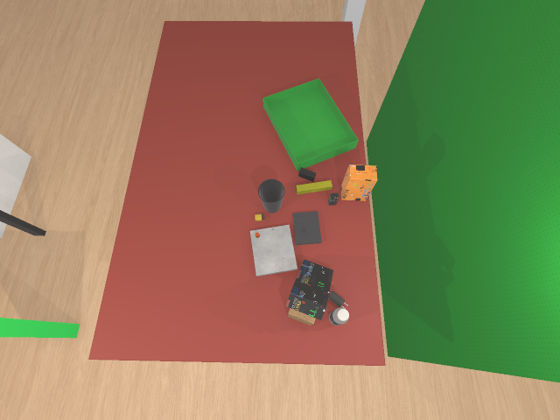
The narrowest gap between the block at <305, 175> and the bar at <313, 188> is 1.5 cm.
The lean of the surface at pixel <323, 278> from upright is 41 degrees.
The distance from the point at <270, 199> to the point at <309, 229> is 17.0 cm.
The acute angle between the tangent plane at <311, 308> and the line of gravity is 49 degrees.
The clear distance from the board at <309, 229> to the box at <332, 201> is 4.8 cm.
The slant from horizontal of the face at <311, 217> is 0 degrees.
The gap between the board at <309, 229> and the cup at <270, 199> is 4.7 cm.
